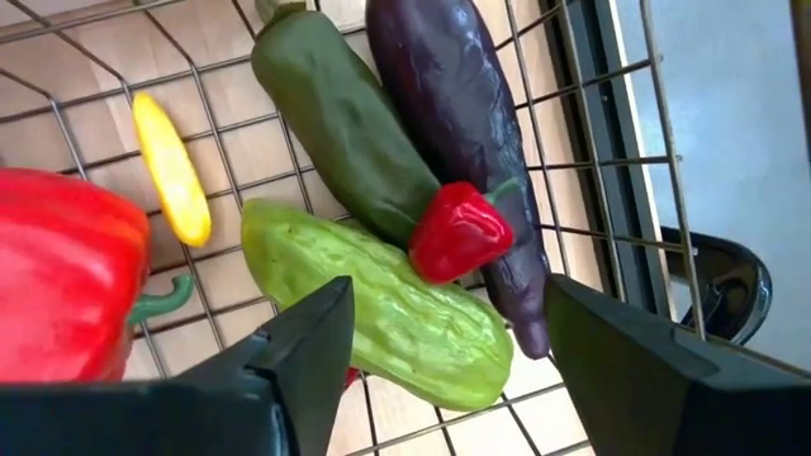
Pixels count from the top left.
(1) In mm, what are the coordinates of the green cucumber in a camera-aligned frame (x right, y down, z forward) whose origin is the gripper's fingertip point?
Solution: -19, 6, 37
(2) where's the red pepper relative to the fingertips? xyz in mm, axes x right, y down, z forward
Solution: -107, -2, 7
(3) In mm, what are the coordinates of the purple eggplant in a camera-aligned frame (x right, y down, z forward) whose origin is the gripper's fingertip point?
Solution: 12, -52, 45
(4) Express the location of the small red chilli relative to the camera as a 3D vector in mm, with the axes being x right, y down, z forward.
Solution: 19, 1, 139
